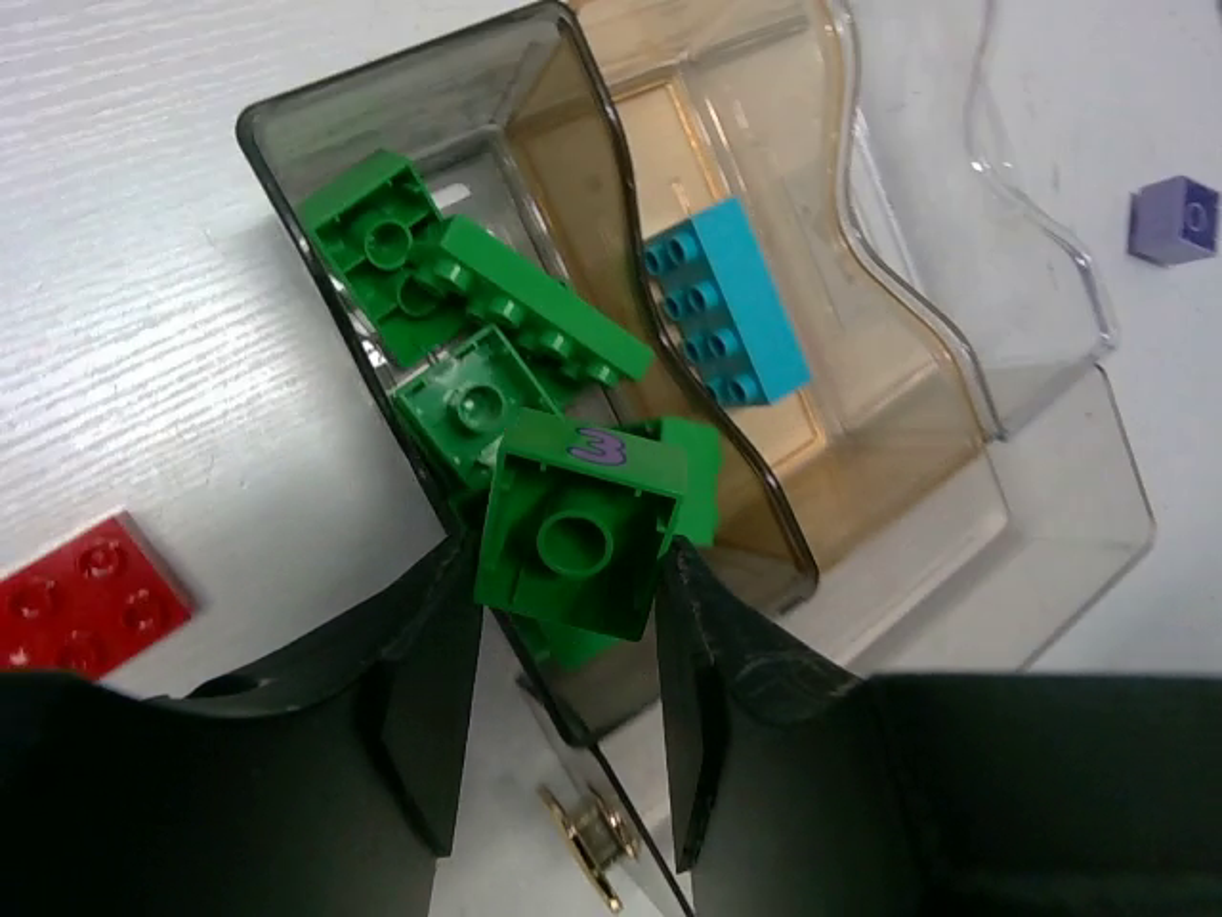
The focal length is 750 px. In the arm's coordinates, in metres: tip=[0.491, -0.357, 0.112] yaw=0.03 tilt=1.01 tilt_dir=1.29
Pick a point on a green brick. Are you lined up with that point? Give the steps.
Green brick: pixel (587, 497)
Going straight down, the gripper lands at: (569, 550)
Offset right in the image ≈ -0.004 m
Offset up in the image ≈ 0.010 m
Image right, in the arm's axes = (cos(yaw), sin(yaw)) = (cos(0.03), sin(0.03)) = (1.000, 0.030)
Image up, in the arm's axes = (-sin(yaw), cos(yaw)) = (-0.030, 1.000)
Move = offset right · image right + offset up · image up = -0.004 · (1.000, 0.030) + 0.010 · (-0.030, 1.000) = (-0.004, 0.010) m
New position = tip + move = (0.491, -0.357) + (-0.004, 0.010) = (0.487, -0.347) m
Length of the move = √((-0.004)² + 0.010²) = 0.011 m
Lined up (within 0.02 m)? 0.011 < 0.02, so yes
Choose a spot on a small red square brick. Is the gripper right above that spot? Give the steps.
Small red square brick: pixel (90, 602)
Going straight down, the gripper lands at: (569, 550)
Offset right in the image ≈ -0.091 m
Offset up in the image ≈ -0.014 m
Image right, in the arm's axes = (cos(yaw), sin(yaw)) = (cos(0.03), sin(0.03)) = (1.000, 0.030)
Image up, in the arm's axes = (-sin(yaw), cos(yaw)) = (-0.030, 1.000)
Move = offset right · image right + offset up · image up = -0.091 · (1.000, 0.030) + (-0.014) · (-0.030, 1.000) = (-0.091, -0.017) m
New position = tip + move = (0.491, -0.357) + (-0.091, -0.017) = (0.400, -0.374) m
Length of the move = √((-0.091)² + (-0.017)²) = 0.093 m
Lined up (within 0.02 m)? 0.093 ≥ 0.02, so no
